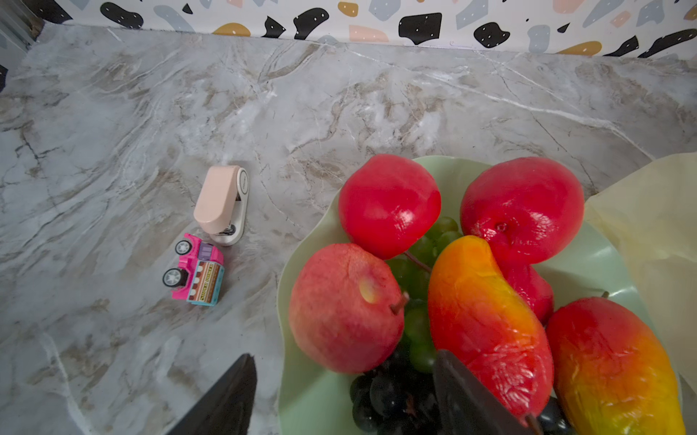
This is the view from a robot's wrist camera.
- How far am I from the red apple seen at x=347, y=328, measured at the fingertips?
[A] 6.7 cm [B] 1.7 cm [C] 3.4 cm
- [B] 1.7 cm
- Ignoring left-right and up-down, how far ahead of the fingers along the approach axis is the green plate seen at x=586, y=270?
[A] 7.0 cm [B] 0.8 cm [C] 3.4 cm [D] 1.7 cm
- [A] 7.0 cm
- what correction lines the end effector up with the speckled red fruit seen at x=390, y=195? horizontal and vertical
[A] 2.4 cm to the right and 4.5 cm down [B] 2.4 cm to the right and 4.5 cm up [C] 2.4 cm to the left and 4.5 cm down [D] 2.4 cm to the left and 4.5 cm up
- [B] 2.4 cm to the right and 4.5 cm up
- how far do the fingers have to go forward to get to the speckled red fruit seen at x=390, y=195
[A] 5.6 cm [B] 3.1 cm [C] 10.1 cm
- [A] 5.6 cm
